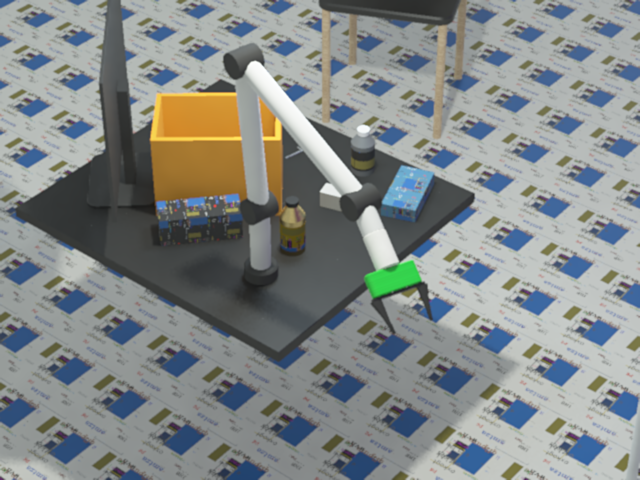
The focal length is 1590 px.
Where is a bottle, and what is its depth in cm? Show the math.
Location: (292, 228)
Opposite edges: (280, 226), (305, 226)
Apparent size = 305 - 280 = 25 px
Physical size ≈ 5.7 cm
Depth = focal length · physical size / apparent size = 1590 · 5.7 / 25 = 362.5 cm
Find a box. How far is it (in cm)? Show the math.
Location: (407, 193)
Opposite edges: (391, 185), (424, 202)
Apparent size = √((424 - 391)² + (202 - 185)²) = 37 px
Physical size ≈ 9.3 cm
Depth = focal length · physical size / apparent size = 1590 · 9.3 / 37 = 399.6 cm
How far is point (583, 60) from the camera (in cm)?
564.1
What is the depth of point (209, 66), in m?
5.61
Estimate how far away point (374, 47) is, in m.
5.71
